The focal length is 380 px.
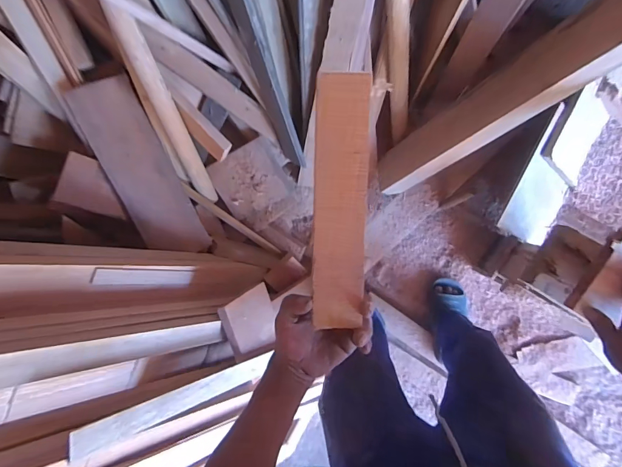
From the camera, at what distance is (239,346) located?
0.898 meters

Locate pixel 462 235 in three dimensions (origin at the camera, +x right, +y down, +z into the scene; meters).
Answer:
(0.493, 0.007, 1.252)

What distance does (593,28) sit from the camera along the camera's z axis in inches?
26.29

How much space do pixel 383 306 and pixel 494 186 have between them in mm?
511

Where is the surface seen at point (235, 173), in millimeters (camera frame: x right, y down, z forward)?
(-213, -167, 1059)

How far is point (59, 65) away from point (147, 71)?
246 millimetres

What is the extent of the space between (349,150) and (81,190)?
2.409 feet

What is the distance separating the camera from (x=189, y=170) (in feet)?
3.297

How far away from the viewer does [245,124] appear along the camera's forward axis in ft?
3.364

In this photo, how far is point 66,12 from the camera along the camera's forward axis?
2.677ft

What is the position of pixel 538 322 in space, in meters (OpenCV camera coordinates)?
(0.740, 0.289, 1.263)

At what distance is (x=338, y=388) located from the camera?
2.270 ft

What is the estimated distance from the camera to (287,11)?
33.12 inches

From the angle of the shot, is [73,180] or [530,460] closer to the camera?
[530,460]

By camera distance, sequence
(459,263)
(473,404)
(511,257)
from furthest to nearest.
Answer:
(459,263) > (511,257) > (473,404)

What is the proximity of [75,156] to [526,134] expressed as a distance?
3.823 ft

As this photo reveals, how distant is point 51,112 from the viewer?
0.908m

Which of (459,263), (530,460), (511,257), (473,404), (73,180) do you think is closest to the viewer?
(530,460)

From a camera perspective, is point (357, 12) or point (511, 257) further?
point (511, 257)

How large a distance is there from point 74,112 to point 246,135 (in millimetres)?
408

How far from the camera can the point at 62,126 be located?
3.128ft

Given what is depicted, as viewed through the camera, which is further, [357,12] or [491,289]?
[491,289]

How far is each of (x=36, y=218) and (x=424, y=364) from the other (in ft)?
4.043
